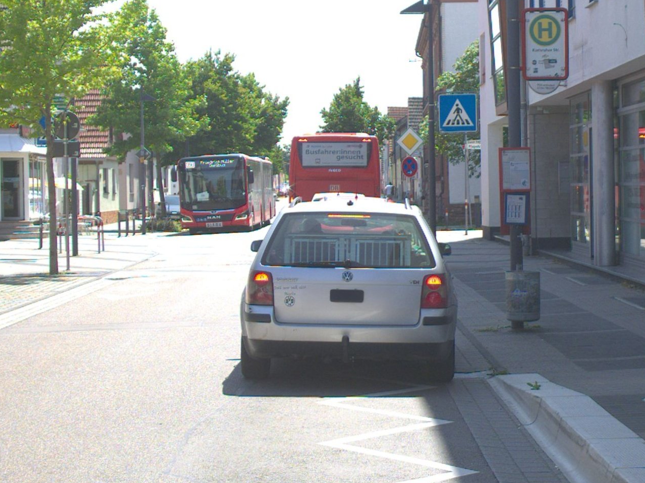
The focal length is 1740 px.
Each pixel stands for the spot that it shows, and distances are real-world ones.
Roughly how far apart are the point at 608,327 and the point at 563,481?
9.43 m

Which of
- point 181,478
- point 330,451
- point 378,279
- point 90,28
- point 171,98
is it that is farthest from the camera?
point 171,98

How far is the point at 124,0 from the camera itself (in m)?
33.7

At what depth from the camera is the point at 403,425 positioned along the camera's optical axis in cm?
1129

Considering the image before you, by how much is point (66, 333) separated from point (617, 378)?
7371 millimetres

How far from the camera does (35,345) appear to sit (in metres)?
17.5

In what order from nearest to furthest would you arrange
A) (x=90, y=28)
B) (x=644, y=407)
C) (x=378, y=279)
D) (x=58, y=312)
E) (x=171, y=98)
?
(x=644, y=407)
(x=378, y=279)
(x=58, y=312)
(x=90, y=28)
(x=171, y=98)

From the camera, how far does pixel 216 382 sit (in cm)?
1374

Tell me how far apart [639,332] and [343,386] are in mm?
5249

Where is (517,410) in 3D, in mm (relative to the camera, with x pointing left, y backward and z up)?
(-1374, -12250, -1182)

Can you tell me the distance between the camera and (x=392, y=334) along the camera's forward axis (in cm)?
1300

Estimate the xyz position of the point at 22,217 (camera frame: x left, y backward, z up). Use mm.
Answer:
(9999, -58223, 806)

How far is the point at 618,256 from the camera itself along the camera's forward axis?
1115 inches

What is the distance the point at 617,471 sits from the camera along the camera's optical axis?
8.65 metres

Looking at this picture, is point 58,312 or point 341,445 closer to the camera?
point 341,445

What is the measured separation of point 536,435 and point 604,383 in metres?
2.03

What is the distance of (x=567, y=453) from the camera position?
10263 millimetres

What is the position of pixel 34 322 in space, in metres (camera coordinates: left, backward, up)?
(3.40, -20.72, -0.95)

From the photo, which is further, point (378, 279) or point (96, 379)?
point (96, 379)

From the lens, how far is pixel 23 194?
59869 millimetres

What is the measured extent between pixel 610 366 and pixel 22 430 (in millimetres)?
5657

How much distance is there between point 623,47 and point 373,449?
16662mm

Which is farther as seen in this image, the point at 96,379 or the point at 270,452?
the point at 96,379
